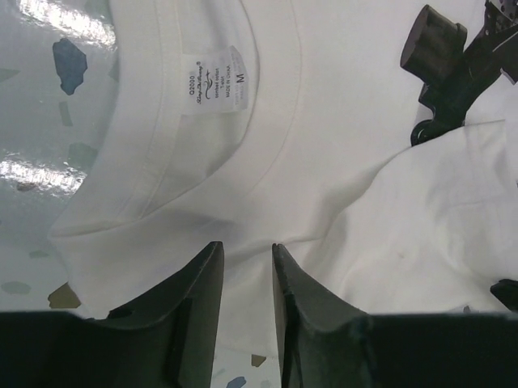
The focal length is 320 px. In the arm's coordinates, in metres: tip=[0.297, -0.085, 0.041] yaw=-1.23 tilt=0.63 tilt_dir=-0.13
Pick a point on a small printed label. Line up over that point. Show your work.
Small printed label: at (217, 83)
Spot straight below the gripper: (230, 224)
Error right in the picture ≈ -0.006 m
Error up in the picture ≈ 0.074 m
Picture right, in the arm's axes = (cos(yaw), sin(yaw)) = (cos(-1.23), sin(-1.23)) = (0.334, -0.942)
Picture up, in the arm's axes = (-sin(yaw), cos(yaw)) = (0.942, 0.334)
Move = error right × picture right + error up × picture up = -0.006 × (0.334, -0.942) + 0.074 × (0.942, 0.334) = (0.068, 0.030) m
Target = tip + move = (0.297, -0.085) + (0.068, 0.030) = (0.365, -0.055) m
Length of the move = √(0.068² + 0.030²) = 0.074 m
Lined up before moving (within 0.02 m)? 0.074 ≥ 0.02, so no
